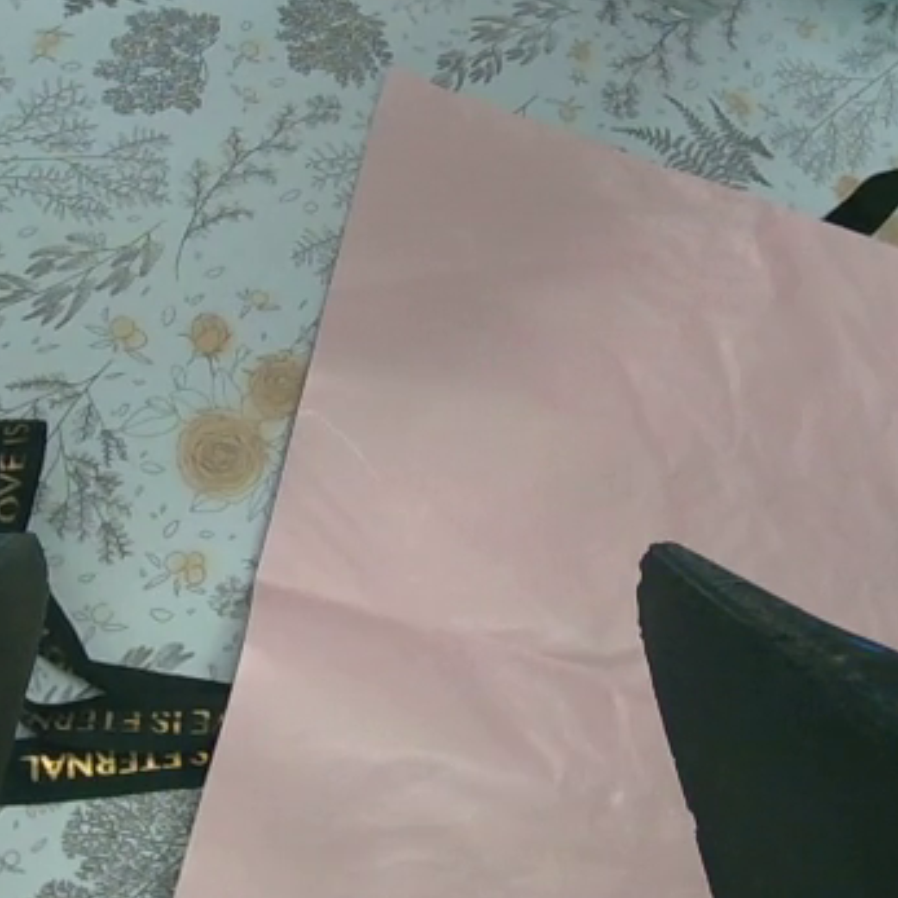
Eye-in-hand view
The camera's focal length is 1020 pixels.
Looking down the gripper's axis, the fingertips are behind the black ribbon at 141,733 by 8.5 cm.
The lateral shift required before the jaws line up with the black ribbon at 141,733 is 8.1 cm left.
